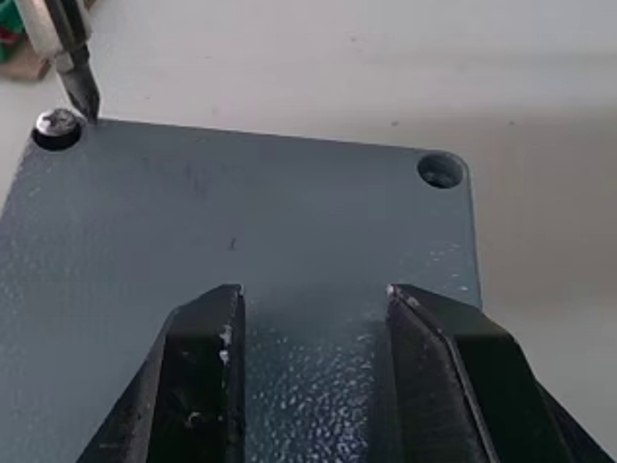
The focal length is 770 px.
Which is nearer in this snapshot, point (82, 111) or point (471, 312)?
point (471, 312)

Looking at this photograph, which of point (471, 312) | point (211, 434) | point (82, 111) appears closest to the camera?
point (211, 434)

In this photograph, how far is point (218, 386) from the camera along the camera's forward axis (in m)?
0.08

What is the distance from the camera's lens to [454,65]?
0.799 ft

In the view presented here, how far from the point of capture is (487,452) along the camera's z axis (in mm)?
67

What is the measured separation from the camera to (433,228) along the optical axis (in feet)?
0.39

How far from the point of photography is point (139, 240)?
0.11 metres

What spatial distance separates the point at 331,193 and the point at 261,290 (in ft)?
0.07

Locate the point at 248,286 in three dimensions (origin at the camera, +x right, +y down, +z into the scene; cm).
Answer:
(-0.9, 0.8, 10.9)

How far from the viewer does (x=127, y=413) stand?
0.256ft

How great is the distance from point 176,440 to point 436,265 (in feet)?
0.19

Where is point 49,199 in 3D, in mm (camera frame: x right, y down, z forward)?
(-39, -5, 114)

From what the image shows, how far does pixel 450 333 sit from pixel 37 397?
0.05 metres

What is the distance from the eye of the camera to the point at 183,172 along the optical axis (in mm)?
120

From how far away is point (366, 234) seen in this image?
117 millimetres

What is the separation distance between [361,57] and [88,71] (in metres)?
0.14

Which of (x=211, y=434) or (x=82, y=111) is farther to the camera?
(x=82, y=111)

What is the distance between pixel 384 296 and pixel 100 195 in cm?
4.5

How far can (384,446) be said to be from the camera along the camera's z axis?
0.308 ft

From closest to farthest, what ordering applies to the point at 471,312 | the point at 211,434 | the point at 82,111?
the point at 211,434, the point at 471,312, the point at 82,111

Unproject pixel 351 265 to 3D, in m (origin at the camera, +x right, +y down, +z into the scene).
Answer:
(0.006, 0.005, 0.113)

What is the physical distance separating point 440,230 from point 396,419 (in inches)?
1.33
